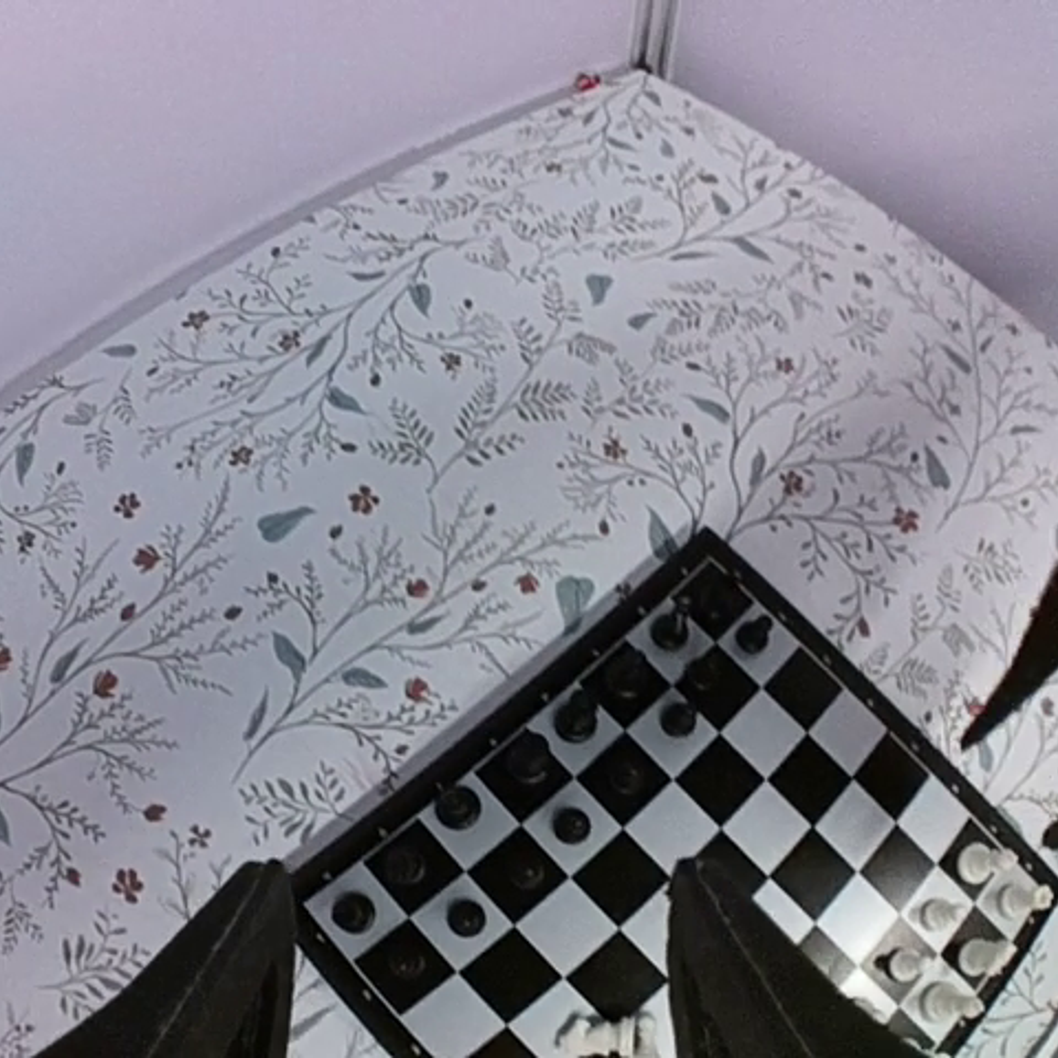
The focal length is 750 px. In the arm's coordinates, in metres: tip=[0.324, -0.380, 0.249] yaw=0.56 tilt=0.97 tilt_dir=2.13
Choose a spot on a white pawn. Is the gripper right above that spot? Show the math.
White pawn: pixel (942, 1001)
Where the gripper would land: (480, 908)
Offset right in the picture ≈ 0.210 m
Offset up in the picture ≈ -0.068 m
Picture right, in the arm's axes = (cos(yaw), sin(yaw)) = (cos(0.56), sin(0.56)) = (0.847, 0.531)
Picture up, in the arm's axes = (-sin(yaw), cos(yaw)) = (-0.531, 0.847)
Move = offset right × picture right + offset up × picture up = 0.210 × (0.847, 0.531) + (-0.068) × (-0.531, 0.847) = (0.214, 0.054) m
New position = tip + move = (0.324, -0.380) + (0.214, 0.054) = (0.538, -0.326) m
Length of the move = √(0.214² + 0.054²) = 0.221 m
Lined up (within 0.02 m)? 0.221 ≥ 0.02, so no
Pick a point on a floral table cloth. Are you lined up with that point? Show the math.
Floral table cloth: pixel (188, 596)
Where the gripper would land: (480, 908)
Offset right in the picture ≈ -0.154 m
Offset up in the picture ≈ 0.151 m
Picture right, in the arm's axes = (cos(yaw), sin(yaw)) = (cos(0.56), sin(0.56)) = (0.847, 0.531)
Picture up, in the arm's axes = (-sin(yaw), cos(yaw)) = (-0.531, 0.847)
Move = offset right × picture right + offset up × picture up = -0.154 × (0.847, 0.531) + 0.151 × (-0.531, 0.847) = (-0.211, 0.046) m
New position = tip + move = (0.324, -0.380) + (-0.211, 0.046) = (0.113, -0.334) m
Length of the move = √((-0.211)² + 0.046²) = 0.216 m
Lined up (within 0.02 m)? 0.216 ≥ 0.02, so no
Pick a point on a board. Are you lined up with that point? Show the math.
Board: pixel (765, 761)
Where the gripper would land: (480, 908)
Offset right in the picture ≈ 0.132 m
Offset up in the picture ≈ 0.059 m
Picture right, in the arm's axes = (cos(yaw), sin(yaw)) = (cos(0.56), sin(0.56)) = (0.847, 0.531)
Picture up, in the arm's axes = (-sin(yaw), cos(yaw)) = (-0.531, 0.847)
Move = offset right × picture right + offset up × picture up = 0.132 × (0.847, 0.531) + 0.059 × (-0.531, 0.847) = (0.080, 0.120) m
New position = tip + move = (0.324, -0.380) + (0.080, 0.120) = (0.404, -0.260) m
Length of the move = √(0.080² + 0.120²) = 0.144 m
Lined up (within 0.02 m)? 0.144 ≥ 0.02, so no
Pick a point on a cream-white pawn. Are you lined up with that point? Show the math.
Cream-white pawn: pixel (1017, 902)
Where the gripper would land: (480, 908)
Offset right in the picture ≈ 0.261 m
Offset up in the picture ≈ -0.029 m
Picture right, in the arm's axes = (cos(yaw), sin(yaw)) = (cos(0.56), sin(0.56)) = (0.847, 0.531)
Picture up, in the arm's axes = (-sin(yaw), cos(yaw)) = (-0.531, 0.847)
Move = offset right × picture right + offset up × picture up = 0.261 × (0.847, 0.531) + (-0.029) × (-0.531, 0.847) = (0.236, 0.114) m
New position = tip + move = (0.324, -0.380) + (0.236, 0.114) = (0.560, -0.266) m
Length of the move = √(0.236² + 0.114²) = 0.262 m
Lined up (within 0.02 m)? 0.262 ≥ 0.02, so no
